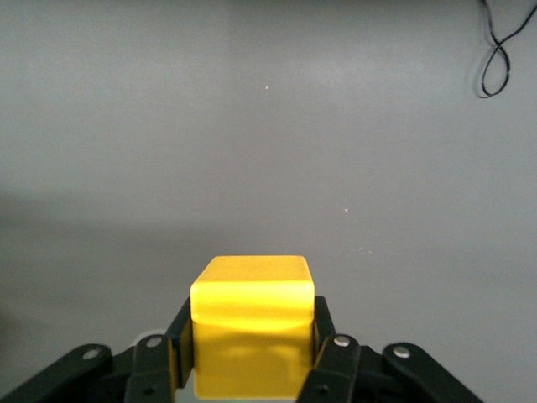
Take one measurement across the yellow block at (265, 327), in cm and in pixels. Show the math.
Real span: about 4.8 cm
Edges: (193, 327), (311, 327)
Apparent span = 311 - 193 = 118 px
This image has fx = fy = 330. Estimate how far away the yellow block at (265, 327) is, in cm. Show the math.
Distance from the camera = focal length * real span / apparent span = 330 * 4.8 / 118 = 13.4 cm
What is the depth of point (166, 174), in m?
0.538
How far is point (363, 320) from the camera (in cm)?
58.1
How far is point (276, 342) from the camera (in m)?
0.129
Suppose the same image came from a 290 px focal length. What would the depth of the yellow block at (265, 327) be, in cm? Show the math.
Distance from the camera = focal length * real span / apparent span = 290 * 4.8 / 118 = 11.8 cm
